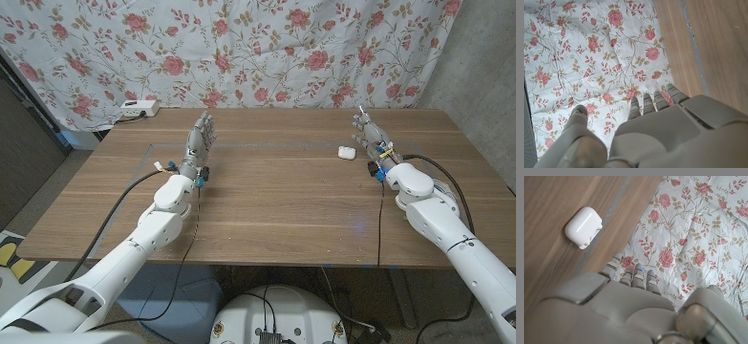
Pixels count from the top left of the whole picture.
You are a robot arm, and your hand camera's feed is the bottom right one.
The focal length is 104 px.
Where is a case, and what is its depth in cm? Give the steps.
Pixel: (583, 227)
Edge pixels: (572, 241), (596, 213)
Span in the image = √((596 − 572)² + (241 − 213)²) = 37 px
True span ≈ 5.8 cm
Depth = focal length × true span ÷ span in the image = 104 × 5.8 ÷ 37 = 16.3 cm
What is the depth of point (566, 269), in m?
0.203
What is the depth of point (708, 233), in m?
0.553
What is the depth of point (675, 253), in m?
0.546
